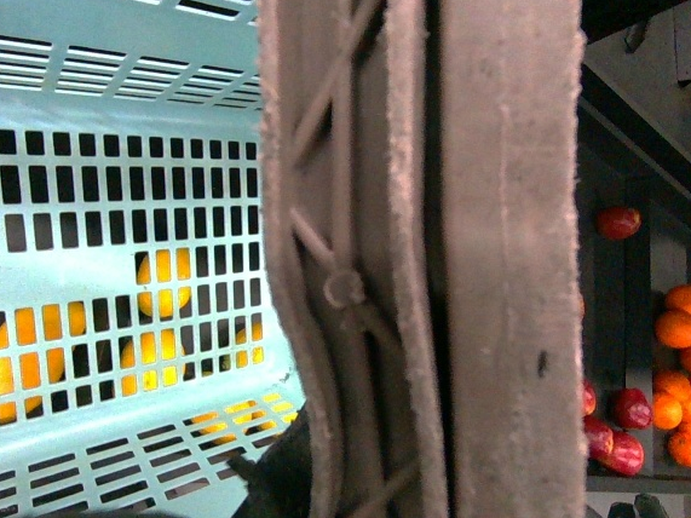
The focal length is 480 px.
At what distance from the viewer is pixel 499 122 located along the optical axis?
0.079 metres

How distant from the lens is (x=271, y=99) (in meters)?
0.084

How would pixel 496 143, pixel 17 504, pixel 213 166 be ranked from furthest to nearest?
1. pixel 213 166
2. pixel 17 504
3. pixel 496 143

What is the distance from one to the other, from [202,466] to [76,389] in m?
0.099

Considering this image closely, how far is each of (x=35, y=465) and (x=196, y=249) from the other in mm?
159

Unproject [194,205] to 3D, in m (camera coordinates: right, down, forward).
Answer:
(-0.104, -0.037, 0.330)

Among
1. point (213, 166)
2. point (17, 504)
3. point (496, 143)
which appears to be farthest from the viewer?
point (213, 166)

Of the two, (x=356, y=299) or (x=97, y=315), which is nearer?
(x=356, y=299)

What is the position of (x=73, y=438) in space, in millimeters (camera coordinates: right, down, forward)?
(-172, 114, 298)

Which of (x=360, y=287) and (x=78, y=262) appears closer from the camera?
(x=360, y=287)

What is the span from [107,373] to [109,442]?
0.044 m

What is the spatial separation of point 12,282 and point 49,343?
41 mm

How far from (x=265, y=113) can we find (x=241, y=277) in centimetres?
29.8

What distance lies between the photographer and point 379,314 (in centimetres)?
8.5

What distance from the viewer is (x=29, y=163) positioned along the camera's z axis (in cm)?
27.0

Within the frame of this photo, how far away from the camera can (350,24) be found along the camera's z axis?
8.0 cm

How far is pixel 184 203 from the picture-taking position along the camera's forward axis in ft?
1.078

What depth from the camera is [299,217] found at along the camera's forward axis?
8.5 centimetres

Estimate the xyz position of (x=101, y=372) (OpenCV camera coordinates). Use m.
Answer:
(-0.164, 0.076, 0.318)

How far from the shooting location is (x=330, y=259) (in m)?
0.084

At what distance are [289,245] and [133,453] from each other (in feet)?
0.881

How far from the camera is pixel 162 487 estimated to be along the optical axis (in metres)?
0.263

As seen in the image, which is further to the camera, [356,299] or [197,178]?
[197,178]
